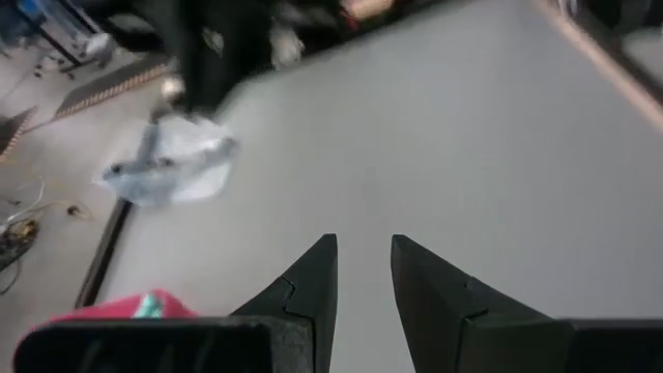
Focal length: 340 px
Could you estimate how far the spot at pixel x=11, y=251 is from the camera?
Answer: 92.9 in
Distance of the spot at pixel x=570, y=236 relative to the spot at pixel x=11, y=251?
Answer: 128.6 in
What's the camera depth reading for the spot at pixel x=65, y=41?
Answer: 161.8 in
